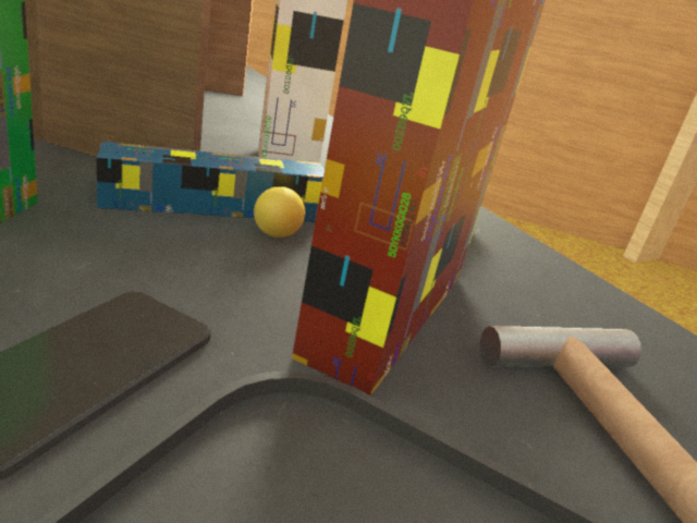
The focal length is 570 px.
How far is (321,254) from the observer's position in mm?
309

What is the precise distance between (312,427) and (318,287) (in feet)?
0.247

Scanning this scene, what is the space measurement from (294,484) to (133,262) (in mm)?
224

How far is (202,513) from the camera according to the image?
0.778 feet

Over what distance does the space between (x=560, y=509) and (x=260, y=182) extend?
1.142ft

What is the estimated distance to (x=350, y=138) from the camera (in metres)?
0.279

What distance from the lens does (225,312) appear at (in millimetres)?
377

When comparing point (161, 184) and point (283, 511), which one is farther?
point (161, 184)

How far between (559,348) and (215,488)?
0.237 meters

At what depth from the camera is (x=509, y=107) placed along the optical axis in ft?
1.337

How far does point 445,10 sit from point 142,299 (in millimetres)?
244

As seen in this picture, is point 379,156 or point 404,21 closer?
point 404,21

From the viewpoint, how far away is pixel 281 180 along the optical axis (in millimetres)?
506

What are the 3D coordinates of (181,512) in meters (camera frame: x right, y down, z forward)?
(-0.069, 0.104, 0.236)

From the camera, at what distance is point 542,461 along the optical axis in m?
0.307

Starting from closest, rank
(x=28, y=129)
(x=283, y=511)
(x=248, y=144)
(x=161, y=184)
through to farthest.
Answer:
(x=283, y=511) → (x=28, y=129) → (x=161, y=184) → (x=248, y=144)

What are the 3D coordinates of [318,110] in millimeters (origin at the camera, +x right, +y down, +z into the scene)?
(-33, -165, 621)

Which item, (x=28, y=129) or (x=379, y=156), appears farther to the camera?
(x=28, y=129)

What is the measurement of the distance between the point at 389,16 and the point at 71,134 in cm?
43.7

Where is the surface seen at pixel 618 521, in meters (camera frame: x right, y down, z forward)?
(0.132, 0.128, 0.280)

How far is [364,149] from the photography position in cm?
27.7

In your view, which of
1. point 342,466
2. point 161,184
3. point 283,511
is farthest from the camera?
point 161,184

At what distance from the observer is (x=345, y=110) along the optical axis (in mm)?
275
